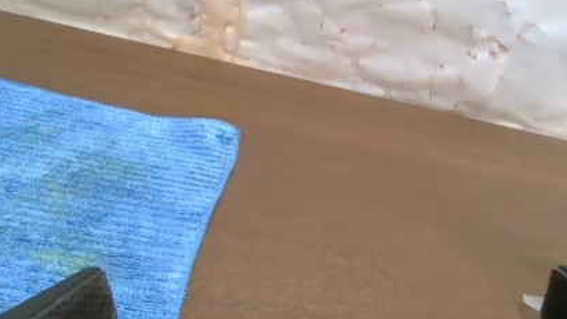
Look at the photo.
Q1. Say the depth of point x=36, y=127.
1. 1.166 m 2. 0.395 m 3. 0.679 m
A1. 2. 0.395 m

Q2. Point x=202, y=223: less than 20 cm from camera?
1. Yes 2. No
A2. 2. No

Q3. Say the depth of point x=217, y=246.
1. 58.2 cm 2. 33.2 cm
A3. 2. 33.2 cm

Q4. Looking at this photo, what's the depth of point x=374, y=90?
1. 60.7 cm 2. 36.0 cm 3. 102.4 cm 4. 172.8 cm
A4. 1. 60.7 cm

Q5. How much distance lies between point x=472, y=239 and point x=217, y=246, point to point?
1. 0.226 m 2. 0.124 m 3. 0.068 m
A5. 1. 0.226 m

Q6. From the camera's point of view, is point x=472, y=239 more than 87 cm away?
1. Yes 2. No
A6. 2. No

